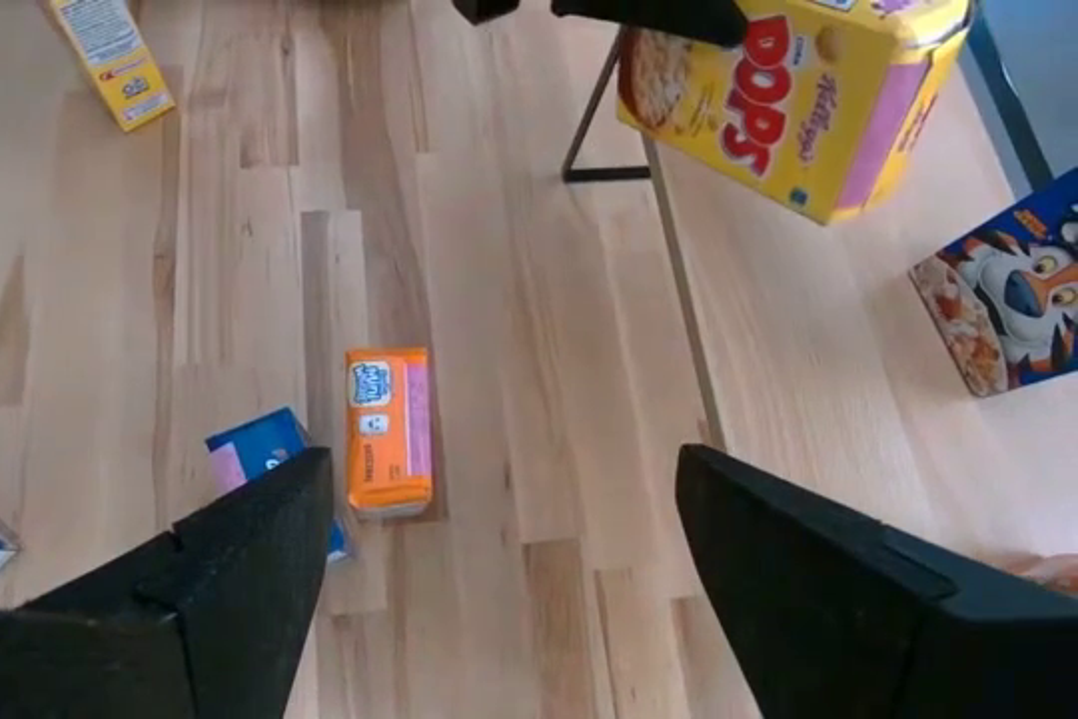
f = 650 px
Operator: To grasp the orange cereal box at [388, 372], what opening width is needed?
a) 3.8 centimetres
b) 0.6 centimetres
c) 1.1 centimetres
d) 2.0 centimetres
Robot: a
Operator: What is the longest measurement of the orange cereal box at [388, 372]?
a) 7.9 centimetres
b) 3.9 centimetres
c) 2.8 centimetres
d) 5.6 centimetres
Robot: a
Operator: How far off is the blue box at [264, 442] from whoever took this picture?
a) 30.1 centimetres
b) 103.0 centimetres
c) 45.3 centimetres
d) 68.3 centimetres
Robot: a
